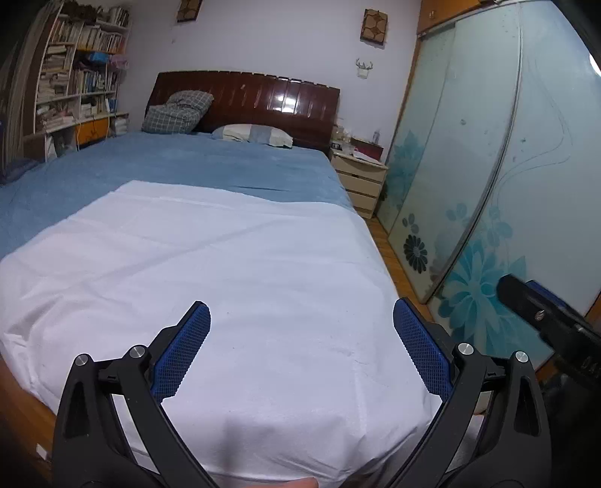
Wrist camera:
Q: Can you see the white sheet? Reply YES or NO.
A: YES
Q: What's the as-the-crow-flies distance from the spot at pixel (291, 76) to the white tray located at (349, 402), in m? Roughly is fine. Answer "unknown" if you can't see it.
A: unknown
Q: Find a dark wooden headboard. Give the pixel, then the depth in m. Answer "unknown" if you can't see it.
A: (263, 98), 1.8 m
